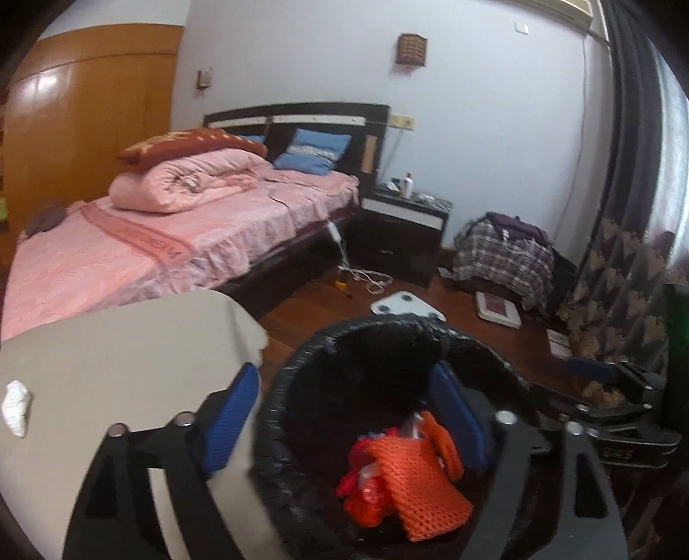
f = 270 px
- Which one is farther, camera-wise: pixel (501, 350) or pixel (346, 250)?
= pixel (346, 250)
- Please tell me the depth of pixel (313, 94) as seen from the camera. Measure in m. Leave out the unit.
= 1.53
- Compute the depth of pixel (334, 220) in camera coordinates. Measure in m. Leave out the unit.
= 1.42
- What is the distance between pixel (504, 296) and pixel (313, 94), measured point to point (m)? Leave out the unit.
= 1.91
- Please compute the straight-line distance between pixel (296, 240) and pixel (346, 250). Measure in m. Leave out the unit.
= 0.45
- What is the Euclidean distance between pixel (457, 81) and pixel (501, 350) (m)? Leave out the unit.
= 1.59
